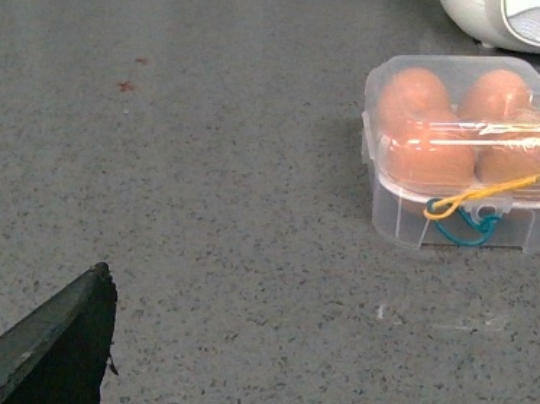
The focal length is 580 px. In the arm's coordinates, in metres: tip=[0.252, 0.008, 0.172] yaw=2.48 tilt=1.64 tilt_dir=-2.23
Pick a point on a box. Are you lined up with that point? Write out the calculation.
Box: at (475, 151)
Going straight down, the gripper lands: below the picture
Error right in the picture ≈ 0.073 m
Error up in the picture ≈ 0.160 m
Picture right, in the arm's axes = (cos(yaw), sin(yaw)) = (cos(2.48), sin(2.48)) = (-0.789, 0.614)
Picture up, in the arm's axes = (-sin(yaw), cos(yaw)) = (-0.614, -0.789)
Move = error right · picture right + error up · picture up = 0.073 · (-0.789, 0.614) + 0.160 · (-0.614, -0.789) = (-0.156, -0.081) m
Goal = tip + move = (0.252, 0.008) + (-0.156, -0.081) = (0.096, -0.073) m
Length of the move = √((-0.156)² + (-0.081)²) = 0.176 m
Lined up (within 0.02 m)? 0.176 ≥ 0.02, so no
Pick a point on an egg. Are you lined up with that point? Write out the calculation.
Egg: at (500, 93)
Going straight down, the gripper lands: below the picture
Error right in the picture ≈ 0.098 m
Error up in the picture ≈ 0.209 m
Picture right, in the arm's axes = (cos(yaw), sin(yaw)) = (cos(2.48), sin(2.48)) = (-0.789, 0.614)
Picture up, in the arm's axes = (-sin(yaw), cos(yaw)) = (-0.614, -0.789)
Move = error right · picture right + error up · picture up = 0.098 · (-0.789, 0.614) + 0.209 · (-0.614, -0.789) = (-0.206, -0.105) m
Goal = tip + move = (0.252, 0.008) + (-0.206, -0.105) = (0.046, -0.097) m
Length of the move = √((-0.206)² + (-0.105)²) = 0.231 m
Lined up (within 0.02 m)? 0.231 ≥ 0.02, so no
